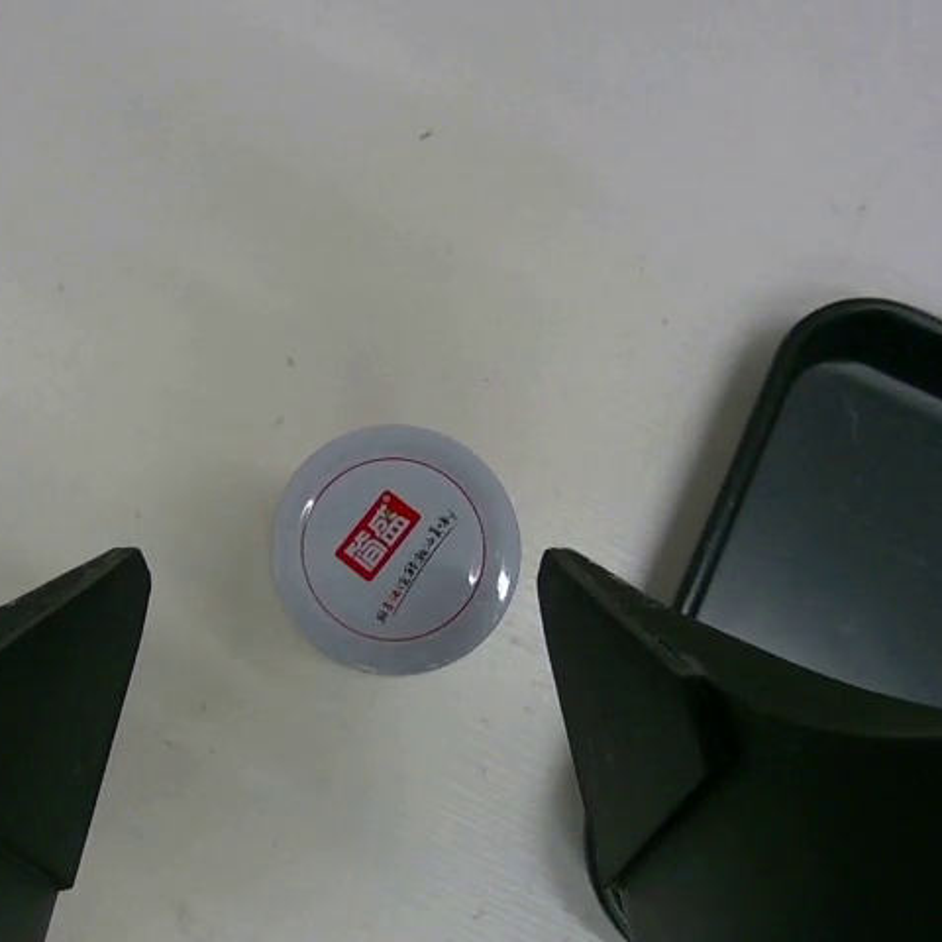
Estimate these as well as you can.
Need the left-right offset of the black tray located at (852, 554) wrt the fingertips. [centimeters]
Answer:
18.3 centimetres to the right
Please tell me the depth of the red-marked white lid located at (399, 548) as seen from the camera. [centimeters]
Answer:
~17.9 centimetres
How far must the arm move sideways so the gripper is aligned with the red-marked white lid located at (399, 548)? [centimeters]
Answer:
1.3 centimetres to the right
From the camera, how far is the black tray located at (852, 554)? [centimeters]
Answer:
~27.7 centimetres
